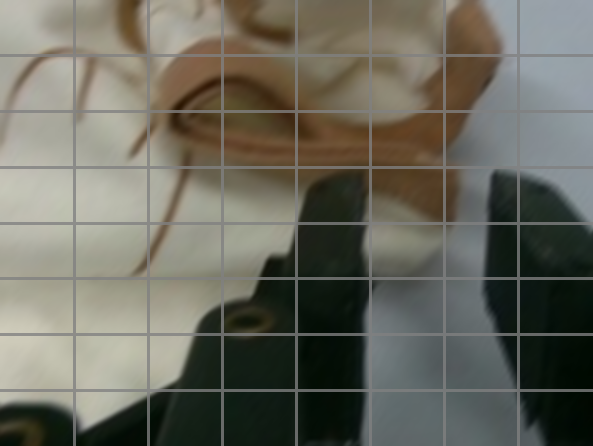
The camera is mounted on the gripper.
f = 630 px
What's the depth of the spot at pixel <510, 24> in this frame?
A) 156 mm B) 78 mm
A) 156 mm
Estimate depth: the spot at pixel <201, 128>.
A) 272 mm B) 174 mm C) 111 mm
C) 111 mm
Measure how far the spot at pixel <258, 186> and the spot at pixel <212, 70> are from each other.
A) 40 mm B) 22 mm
B) 22 mm
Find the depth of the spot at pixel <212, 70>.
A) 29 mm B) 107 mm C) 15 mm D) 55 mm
B) 107 mm
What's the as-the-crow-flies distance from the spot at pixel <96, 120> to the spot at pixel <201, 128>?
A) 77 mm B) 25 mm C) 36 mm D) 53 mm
B) 25 mm
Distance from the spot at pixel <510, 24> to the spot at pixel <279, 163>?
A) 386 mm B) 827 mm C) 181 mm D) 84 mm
D) 84 mm
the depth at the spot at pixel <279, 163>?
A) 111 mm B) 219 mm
A) 111 mm
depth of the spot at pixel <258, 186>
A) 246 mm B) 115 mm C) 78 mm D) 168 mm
B) 115 mm
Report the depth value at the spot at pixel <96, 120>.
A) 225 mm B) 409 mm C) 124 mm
C) 124 mm
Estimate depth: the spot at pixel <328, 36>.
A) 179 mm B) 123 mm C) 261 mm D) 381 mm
B) 123 mm
